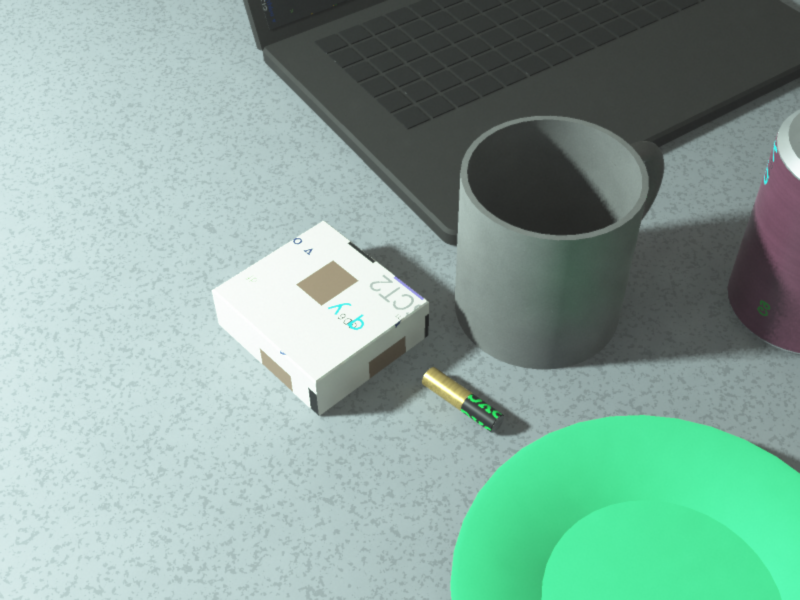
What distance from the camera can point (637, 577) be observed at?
446 mm

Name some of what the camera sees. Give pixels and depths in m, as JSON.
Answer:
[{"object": "box", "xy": [322, 315], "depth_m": 0.516}, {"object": "battery", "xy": [463, 399], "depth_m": 0.503}]

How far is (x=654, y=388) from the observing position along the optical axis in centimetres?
51.8

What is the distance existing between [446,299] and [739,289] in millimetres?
151

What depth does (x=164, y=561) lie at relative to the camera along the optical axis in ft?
1.502

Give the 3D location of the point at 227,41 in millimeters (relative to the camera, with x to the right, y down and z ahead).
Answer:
(-119, -179, 721)

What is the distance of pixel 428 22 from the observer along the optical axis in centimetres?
71.2

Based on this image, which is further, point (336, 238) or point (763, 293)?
point (336, 238)

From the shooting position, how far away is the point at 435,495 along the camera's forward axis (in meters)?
0.479

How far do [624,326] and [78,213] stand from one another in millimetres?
317

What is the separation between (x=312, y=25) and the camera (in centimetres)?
70.8

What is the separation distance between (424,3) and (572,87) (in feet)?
0.437

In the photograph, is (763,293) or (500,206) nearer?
(763,293)

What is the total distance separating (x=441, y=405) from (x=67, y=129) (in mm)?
315

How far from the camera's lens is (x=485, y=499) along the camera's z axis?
460 millimetres

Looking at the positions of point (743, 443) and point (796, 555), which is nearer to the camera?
point (796, 555)

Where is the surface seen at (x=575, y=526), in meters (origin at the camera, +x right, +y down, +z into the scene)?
(0.078, 0.100, 0.463)

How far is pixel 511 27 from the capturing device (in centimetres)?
70.6
